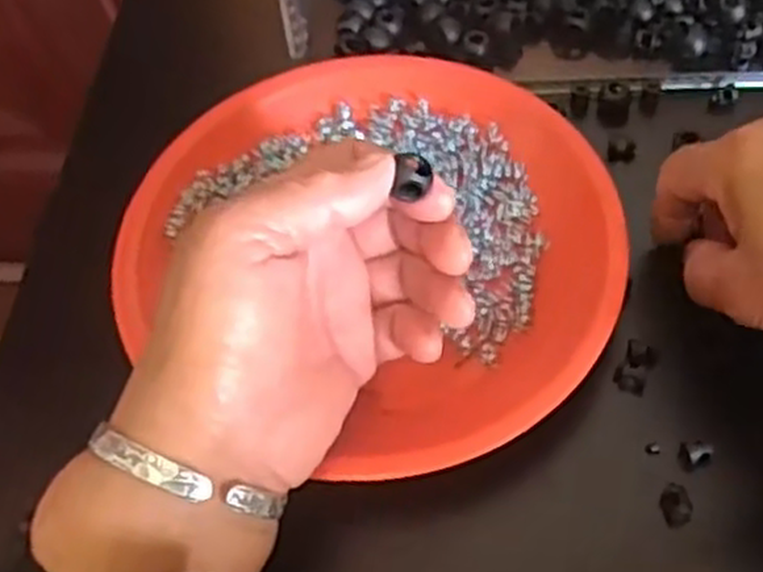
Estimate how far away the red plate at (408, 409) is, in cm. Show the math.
Opposite edges: (111, 260), (630, 260)
Physical size: about 21.3 cm
Size in pixels = 630 - 111 = 519 px
Focal length: about 890 px
Distance = focal length * physical size / size in pixels = 890 * 21.3 / 519 = 36.5 cm
